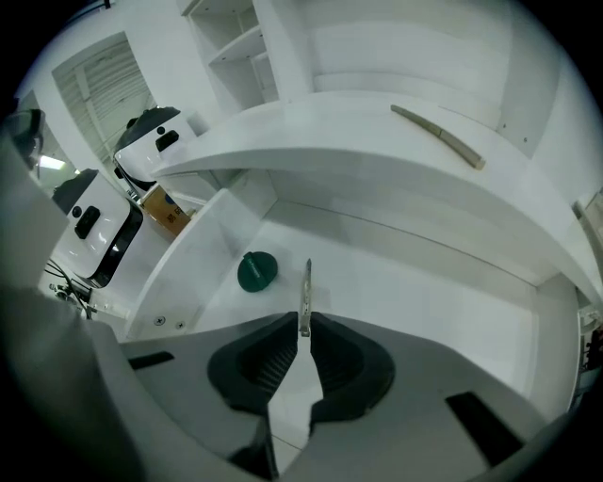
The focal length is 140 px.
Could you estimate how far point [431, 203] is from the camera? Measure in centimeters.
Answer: Around 12.4 cm.
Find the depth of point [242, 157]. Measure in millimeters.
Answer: Point [242, 157] sits about 92 mm away.
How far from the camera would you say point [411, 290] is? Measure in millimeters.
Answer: Point [411, 290] sits about 134 mm away.
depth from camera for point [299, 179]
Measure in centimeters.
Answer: 19.3 cm.
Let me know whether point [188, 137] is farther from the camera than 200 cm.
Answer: No.
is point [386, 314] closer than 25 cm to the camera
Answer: Yes.
